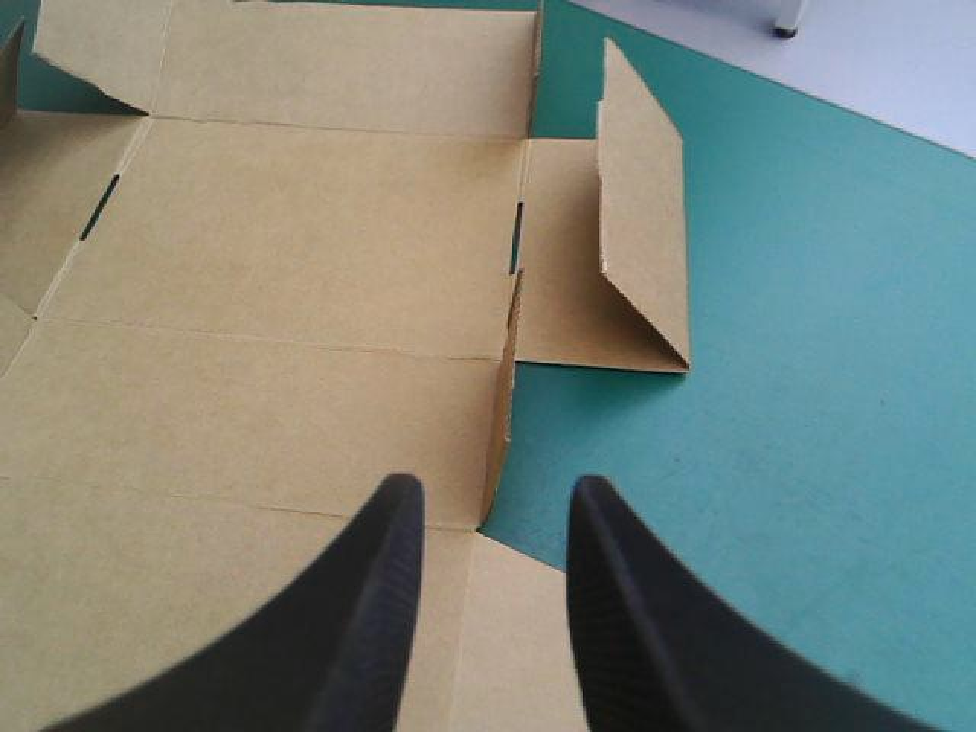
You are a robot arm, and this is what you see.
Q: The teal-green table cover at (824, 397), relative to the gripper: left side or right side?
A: Right.
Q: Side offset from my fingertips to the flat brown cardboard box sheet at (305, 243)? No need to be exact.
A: Left: 12 centimeters.
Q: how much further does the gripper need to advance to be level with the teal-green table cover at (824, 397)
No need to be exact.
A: 26 centimeters.
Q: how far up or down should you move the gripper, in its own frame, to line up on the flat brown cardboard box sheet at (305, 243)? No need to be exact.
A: Down: 4 centimeters.
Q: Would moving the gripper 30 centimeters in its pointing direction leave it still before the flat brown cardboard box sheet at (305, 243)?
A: Yes.
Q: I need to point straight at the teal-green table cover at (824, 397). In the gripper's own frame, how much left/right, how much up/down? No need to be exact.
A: Right: 18 centimeters / down: 10 centimeters.
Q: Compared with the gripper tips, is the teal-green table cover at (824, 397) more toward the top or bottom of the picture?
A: Top.
